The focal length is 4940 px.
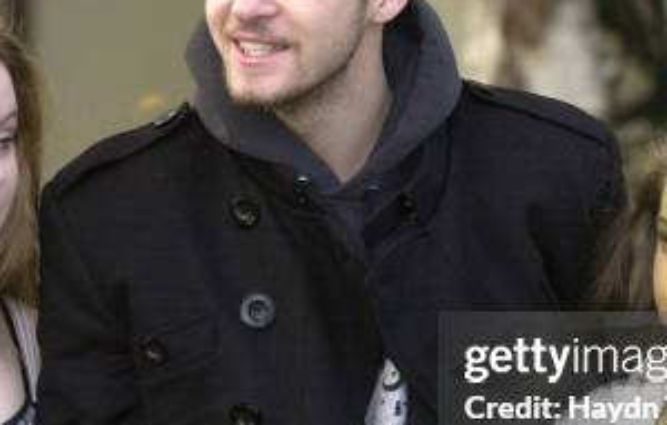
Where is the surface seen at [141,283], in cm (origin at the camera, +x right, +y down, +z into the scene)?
(-26, 10, 660)

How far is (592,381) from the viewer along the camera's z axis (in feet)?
21.8

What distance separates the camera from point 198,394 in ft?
21.5

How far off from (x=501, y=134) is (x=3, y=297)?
2.38ft

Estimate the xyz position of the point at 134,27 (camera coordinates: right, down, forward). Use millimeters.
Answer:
(-499, -463, 12389)

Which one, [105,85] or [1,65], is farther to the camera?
[105,85]

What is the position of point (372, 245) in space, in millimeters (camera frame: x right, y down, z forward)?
(52, 45, 6651)

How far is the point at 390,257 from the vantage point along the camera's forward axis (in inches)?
261

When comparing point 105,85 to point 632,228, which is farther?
point 105,85

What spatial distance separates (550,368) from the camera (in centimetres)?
666

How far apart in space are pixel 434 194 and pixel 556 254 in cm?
20

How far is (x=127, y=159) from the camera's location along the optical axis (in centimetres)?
677

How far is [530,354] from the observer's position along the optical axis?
6651 mm

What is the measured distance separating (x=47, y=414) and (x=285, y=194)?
0.44m

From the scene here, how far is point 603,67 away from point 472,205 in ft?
10.3

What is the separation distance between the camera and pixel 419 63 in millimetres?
6837

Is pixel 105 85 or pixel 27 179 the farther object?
pixel 105 85

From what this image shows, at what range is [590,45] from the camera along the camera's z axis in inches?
387

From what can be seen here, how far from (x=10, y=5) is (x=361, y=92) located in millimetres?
5331

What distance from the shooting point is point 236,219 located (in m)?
6.67

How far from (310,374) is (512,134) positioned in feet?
1.73
